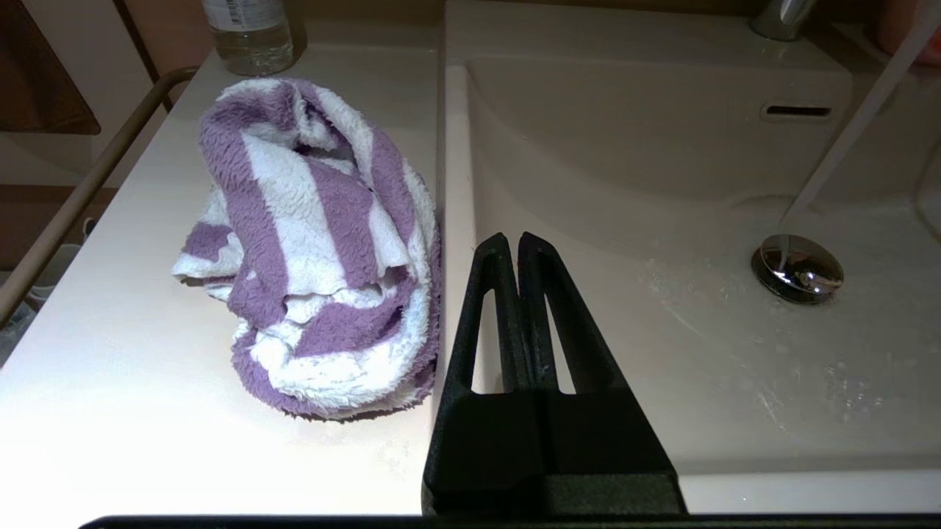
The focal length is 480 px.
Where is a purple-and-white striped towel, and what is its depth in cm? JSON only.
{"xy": [315, 250], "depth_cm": 22.1}
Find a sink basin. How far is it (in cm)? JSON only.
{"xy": [661, 184], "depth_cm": 41.5}
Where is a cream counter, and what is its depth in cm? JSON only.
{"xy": [109, 412], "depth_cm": 22.1}
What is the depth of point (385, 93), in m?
0.431
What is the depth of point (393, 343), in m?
0.207
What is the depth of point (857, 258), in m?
0.388
